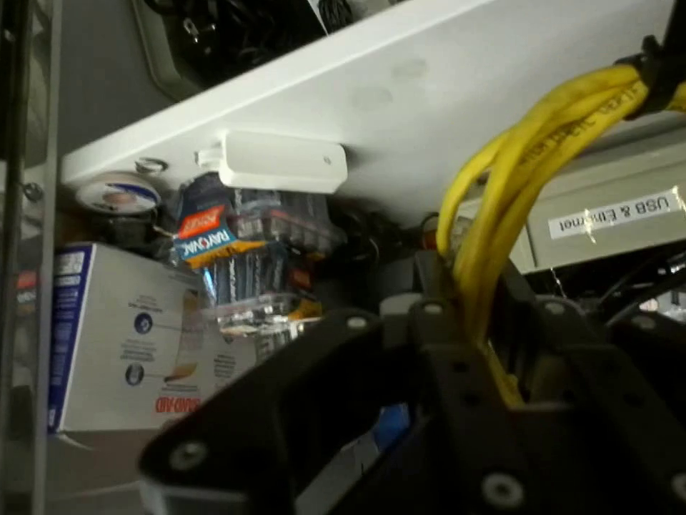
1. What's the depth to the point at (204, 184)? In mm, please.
328 mm
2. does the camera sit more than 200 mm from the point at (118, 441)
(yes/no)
Yes
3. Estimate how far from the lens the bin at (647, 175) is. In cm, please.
31.7 cm
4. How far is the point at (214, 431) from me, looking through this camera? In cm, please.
8.6 cm
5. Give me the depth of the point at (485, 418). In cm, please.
8.0 cm
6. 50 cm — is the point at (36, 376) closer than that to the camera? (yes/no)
Yes
